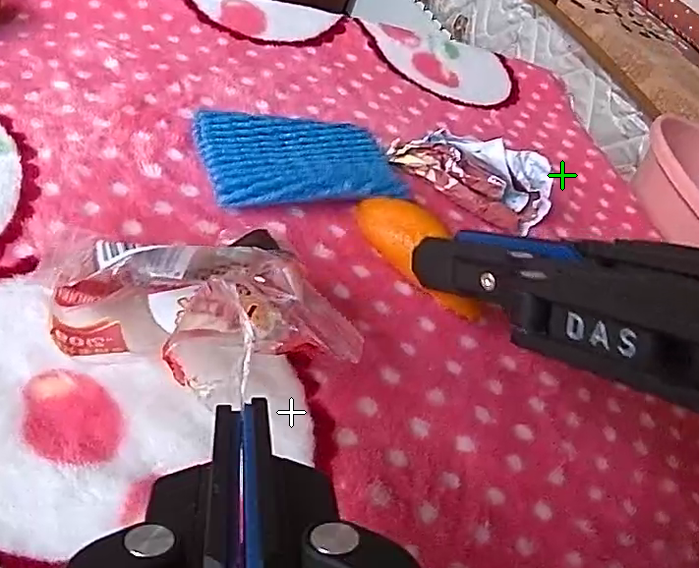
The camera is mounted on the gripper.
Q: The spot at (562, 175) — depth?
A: 35.7 centimeters
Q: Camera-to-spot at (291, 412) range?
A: 18.3 centimeters
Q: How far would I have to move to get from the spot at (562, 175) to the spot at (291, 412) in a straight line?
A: 25.4 centimeters
